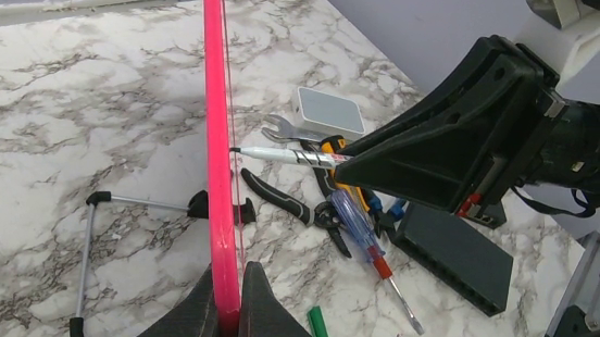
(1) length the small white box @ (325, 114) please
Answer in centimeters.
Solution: about 10.6 cm
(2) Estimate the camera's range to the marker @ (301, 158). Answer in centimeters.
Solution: about 28.8 cm
